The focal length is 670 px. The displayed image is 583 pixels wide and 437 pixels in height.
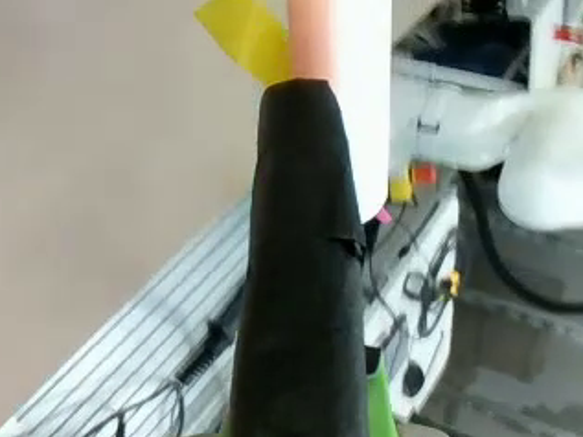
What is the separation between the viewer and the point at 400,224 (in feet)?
4.165

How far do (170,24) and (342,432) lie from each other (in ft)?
1.472

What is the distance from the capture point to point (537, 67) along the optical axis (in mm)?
1982

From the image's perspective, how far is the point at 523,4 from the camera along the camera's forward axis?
6.229 feet

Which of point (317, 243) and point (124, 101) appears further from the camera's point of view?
point (124, 101)

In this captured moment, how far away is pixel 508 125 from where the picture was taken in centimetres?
90.9

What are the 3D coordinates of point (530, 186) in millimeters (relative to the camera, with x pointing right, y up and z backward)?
(310, 39, -832)

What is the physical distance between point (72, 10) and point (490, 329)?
3.382 metres

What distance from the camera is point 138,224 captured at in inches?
20.94

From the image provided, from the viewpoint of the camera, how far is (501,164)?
0.929 metres

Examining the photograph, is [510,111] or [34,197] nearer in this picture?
[34,197]

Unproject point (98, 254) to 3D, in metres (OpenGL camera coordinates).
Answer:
(-0.149, -0.029, -0.503)

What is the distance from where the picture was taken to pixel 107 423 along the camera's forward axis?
793 mm

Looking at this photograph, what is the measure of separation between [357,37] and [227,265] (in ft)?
2.482

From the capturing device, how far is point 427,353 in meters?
1.507

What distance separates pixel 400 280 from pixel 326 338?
45.19 inches

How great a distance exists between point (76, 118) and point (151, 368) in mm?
474

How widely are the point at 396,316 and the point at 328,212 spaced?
45.71 inches

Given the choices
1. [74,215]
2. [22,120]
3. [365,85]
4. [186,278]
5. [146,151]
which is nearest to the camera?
[365,85]

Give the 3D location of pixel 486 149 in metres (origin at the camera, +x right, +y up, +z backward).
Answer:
(0.278, 0.096, -0.923)

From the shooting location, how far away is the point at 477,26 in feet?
7.590

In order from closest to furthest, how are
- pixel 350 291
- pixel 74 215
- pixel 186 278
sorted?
pixel 350 291 < pixel 74 215 < pixel 186 278

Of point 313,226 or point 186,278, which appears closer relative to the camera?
point 313,226
